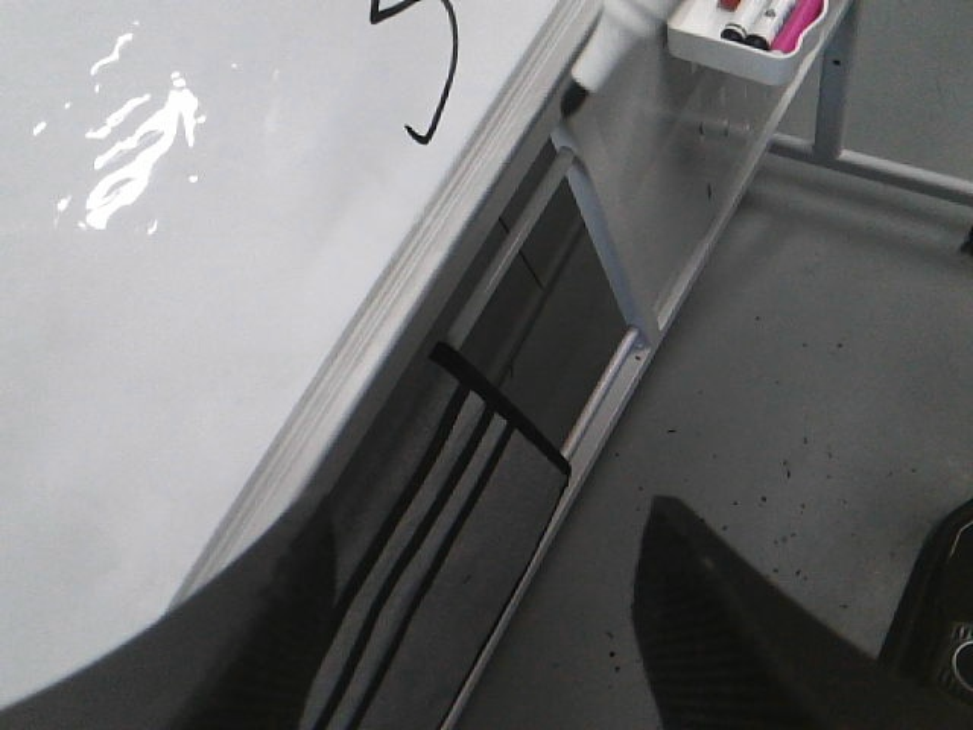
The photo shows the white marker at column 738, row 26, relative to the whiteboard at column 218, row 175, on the right.
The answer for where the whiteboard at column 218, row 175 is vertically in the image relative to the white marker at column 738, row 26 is down.
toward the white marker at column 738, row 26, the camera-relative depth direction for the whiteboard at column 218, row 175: farther
